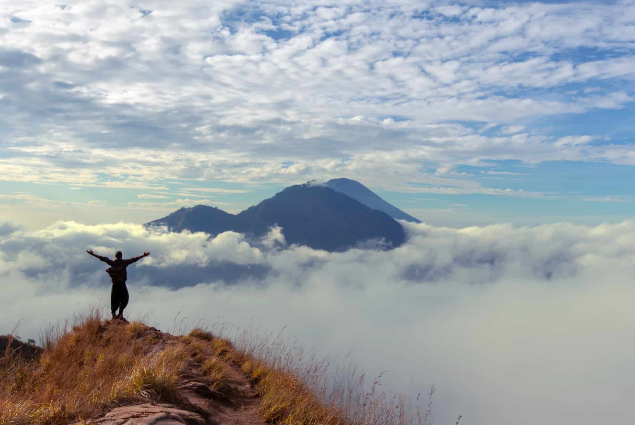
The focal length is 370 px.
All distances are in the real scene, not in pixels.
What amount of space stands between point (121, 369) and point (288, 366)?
13.0ft

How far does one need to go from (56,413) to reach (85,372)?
10.1 ft

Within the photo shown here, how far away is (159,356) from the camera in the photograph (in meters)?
7.42

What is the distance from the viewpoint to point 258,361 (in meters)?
10.5

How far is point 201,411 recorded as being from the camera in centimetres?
577

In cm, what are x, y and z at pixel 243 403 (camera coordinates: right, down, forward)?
(-147, 381, 735)

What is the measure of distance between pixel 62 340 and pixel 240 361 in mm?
5274

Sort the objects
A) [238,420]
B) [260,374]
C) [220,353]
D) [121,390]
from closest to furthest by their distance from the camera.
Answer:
[121,390] < [238,420] < [260,374] < [220,353]

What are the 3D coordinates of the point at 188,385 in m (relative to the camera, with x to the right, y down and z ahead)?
(-2.40, 3.22, 6.84)

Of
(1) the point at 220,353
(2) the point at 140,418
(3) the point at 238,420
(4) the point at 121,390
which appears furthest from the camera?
(1) the point at 220,353

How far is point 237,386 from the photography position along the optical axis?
27.5ft

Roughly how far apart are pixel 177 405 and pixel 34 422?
176 cm

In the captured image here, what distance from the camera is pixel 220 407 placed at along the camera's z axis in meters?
6.66

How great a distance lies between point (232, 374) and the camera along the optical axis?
30.8 feet

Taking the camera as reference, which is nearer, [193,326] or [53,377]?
[53,377]

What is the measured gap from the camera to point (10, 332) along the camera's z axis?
9239mm

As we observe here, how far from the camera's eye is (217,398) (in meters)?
7.01

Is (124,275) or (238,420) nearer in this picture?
(238,420)

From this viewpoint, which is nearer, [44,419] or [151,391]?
[44,419]

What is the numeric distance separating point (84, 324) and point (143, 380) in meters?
8.37

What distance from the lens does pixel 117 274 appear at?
13.4m

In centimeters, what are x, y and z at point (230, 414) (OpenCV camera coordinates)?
(-153, 353, 644)

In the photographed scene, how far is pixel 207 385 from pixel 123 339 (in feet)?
16.2
